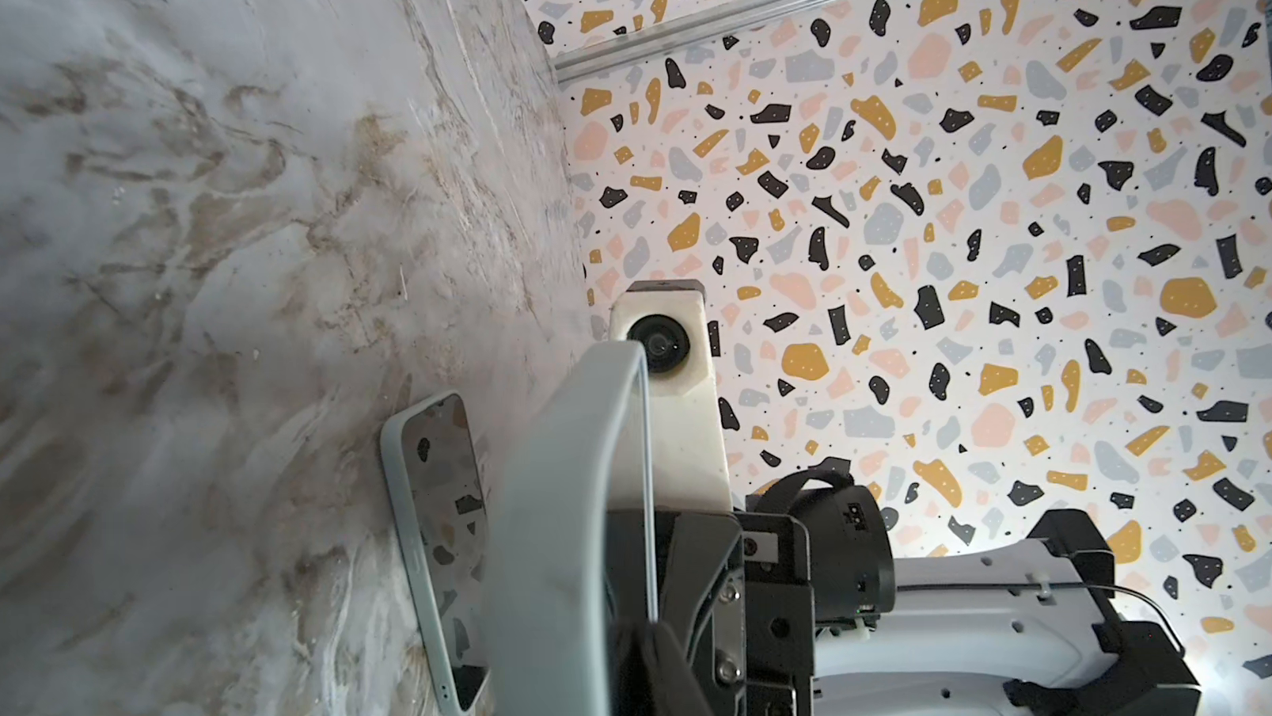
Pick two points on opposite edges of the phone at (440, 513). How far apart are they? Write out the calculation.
Actual size ≈ 14.8 cm
Edge pixels: (417, 404), (478, 693)
Size in pixels = √((478 - 417)² + (693 - 404)²) = 295 px
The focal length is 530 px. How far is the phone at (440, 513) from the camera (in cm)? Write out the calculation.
Distance from the camera = focal length · actual size / size in pixels = 530 · 14.8 / 295 = 26.6 cm
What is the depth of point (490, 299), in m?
0.406
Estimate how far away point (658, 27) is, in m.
0.816
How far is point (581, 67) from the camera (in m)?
0.852
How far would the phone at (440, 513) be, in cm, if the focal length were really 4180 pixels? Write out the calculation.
Distance from the camera = focal length · actual size / size in pixels = 4180 · 14.8 / 295 = 209.7 cm
